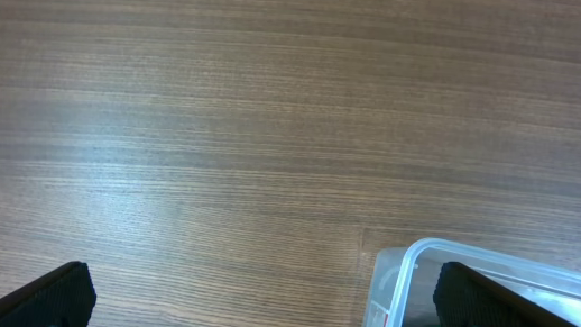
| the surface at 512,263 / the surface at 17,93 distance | 17.5 in |
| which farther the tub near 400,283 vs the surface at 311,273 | The surface at 311,273 |
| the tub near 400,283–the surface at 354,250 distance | 4.0 in |
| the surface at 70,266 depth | 3.4 in |
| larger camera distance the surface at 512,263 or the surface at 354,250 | The surface at 354,250 |
